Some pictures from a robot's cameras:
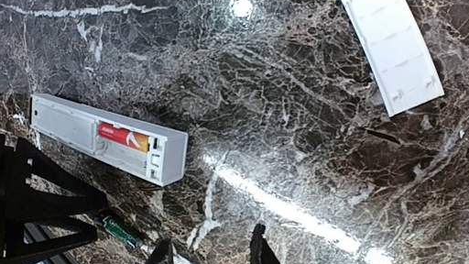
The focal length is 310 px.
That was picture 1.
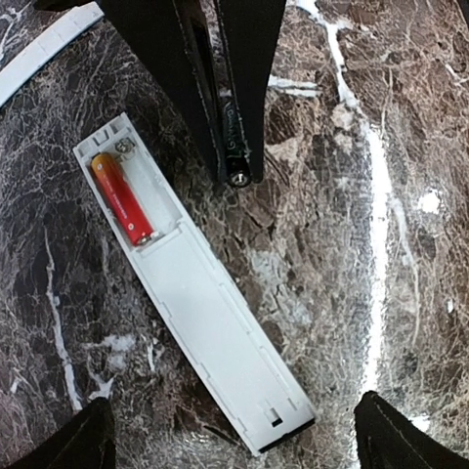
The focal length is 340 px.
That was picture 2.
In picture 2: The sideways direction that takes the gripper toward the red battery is left.
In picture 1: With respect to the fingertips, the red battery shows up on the left side of the frame.
